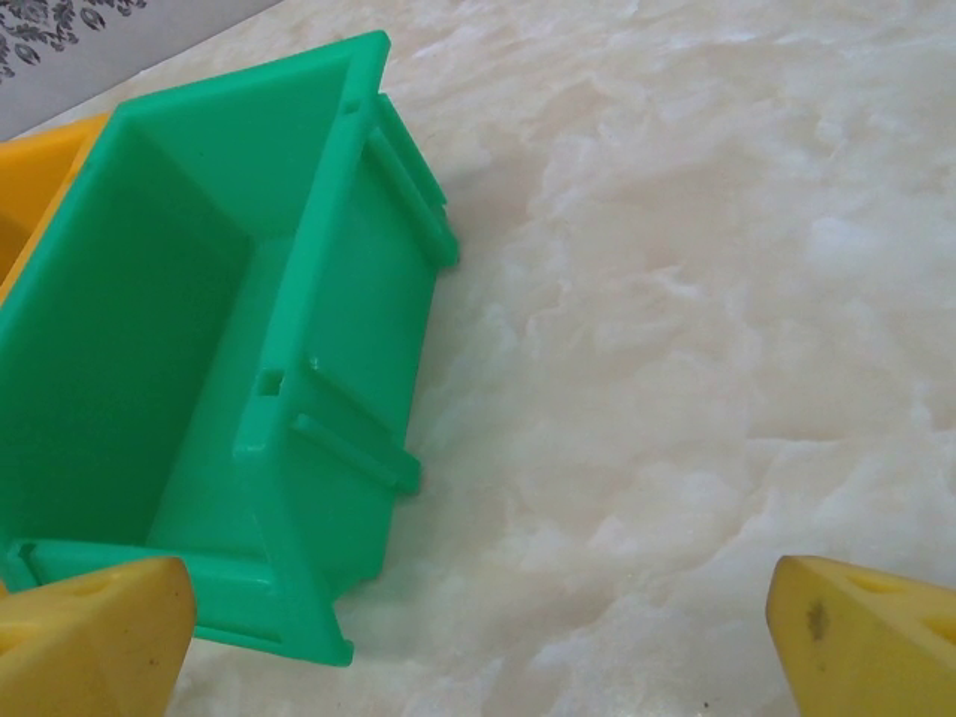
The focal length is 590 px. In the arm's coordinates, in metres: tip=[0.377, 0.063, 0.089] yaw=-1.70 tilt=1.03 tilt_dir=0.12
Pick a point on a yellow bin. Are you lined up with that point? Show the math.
Yellow bin: pixel (24, 194)
Spot straight below the gripper: (590, 635)
Error right in the picture ≈ -0.229 m
Error up in the picture ≈ 0.186 m
Picture right, in the arm's axes = (cos(yaw), sin(yaw)) = (cos(-1.70), sin(-1.70)) = (-0.129, -0.992)
Picture up, in the arm's axes = (-sin(yaw), cos(yaw)) = (0.992, -0.129)
Move = error right · picture right + error up · picture up = -0.229 · (-0.129, -0.992) + 0.186 · (0.992, -0.129) = (0.214, 0.203) m
New position = tip + move = (0.377, 0.063) + (0.214, 0.203) = (0.591, 0.266) m
Length of the move = √(0.214² + 0.203²) = 0.295 m
Lined up (within 0.02 m)? 0.295 ≥ 0.02, so no
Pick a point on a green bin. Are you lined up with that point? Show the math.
Green bin: pixel (344, 299)
Spot straight below the gripper: (590, 635)
Error right in the picture ≈ -0.047 m
Error up in the picture ≈ 0.081 m
Picture right, in the arm's axes = (cos(yaw), sin(yaw)) = (cos(-1.70), sin(-1.70)) = (-0.129, -0.992)
Picture up, in the arm's axes = (-sin(yaw), cos(yaw)) = (0.992, -0.129)
Move = error right · picture right + error up · picture up = -0.047 · (-0.129, -0.992) + 0.081 · (0.992, -0.129) = (0.086, 0.036) m
New position = tip + move = (0.377, 0.063) + (0.086, 0.036) = (0.463, 0.099) m
Length of the move = √(0.086² + 0.036²) = 0.093 m
Lined up (within 0.02 m)? 0.093 ≥ 0.02, so no
